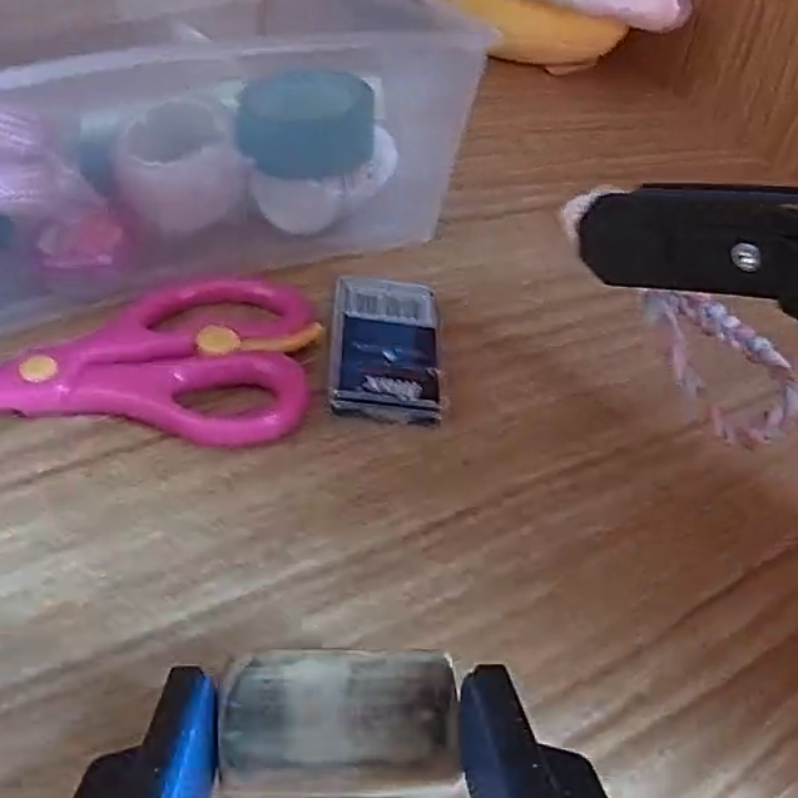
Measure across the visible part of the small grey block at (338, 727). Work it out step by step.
Real size ~ 2.4 cm
Endpoints: (338, 650), (338, 796)
Apparent size = 796 - 650 = 146 px
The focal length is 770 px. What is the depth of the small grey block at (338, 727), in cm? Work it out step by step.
Distance = focal length * real size / apparent size = 770 * 2.4 / 146 = 12.7 cm
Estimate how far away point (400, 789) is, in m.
0.119
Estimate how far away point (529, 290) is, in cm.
23.0
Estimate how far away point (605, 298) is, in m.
0.234
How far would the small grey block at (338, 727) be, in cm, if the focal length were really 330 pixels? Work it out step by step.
Distance = focal length * real size / apparent size = 330 * 2.4 / 146 = 5.4 cm
